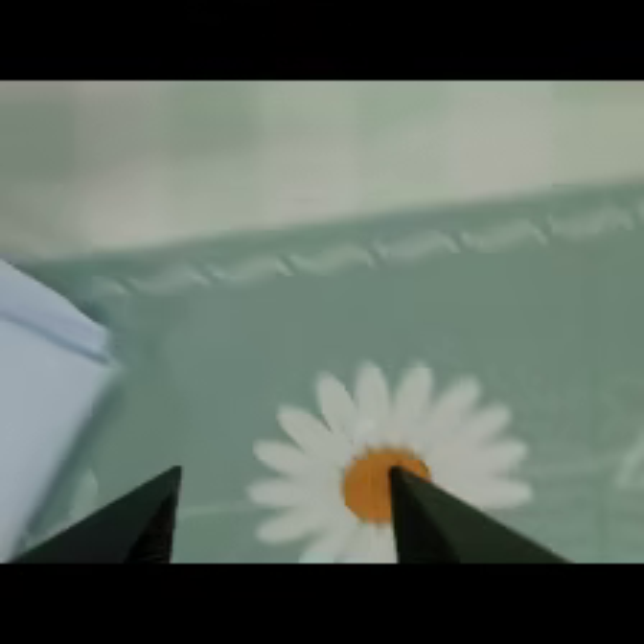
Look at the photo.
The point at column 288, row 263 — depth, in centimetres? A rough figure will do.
28 cm
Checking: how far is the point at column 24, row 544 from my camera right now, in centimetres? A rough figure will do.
30 cm
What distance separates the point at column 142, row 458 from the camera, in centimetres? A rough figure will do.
29 cm
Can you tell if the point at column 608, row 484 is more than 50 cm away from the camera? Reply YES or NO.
NO
